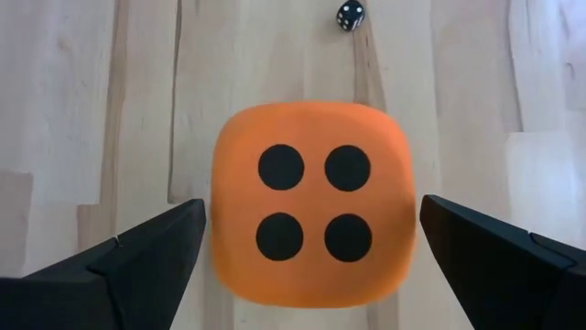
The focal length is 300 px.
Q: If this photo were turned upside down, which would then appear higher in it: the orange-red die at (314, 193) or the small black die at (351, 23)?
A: The orange-red die
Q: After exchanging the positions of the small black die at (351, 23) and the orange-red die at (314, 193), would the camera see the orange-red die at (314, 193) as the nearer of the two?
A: No
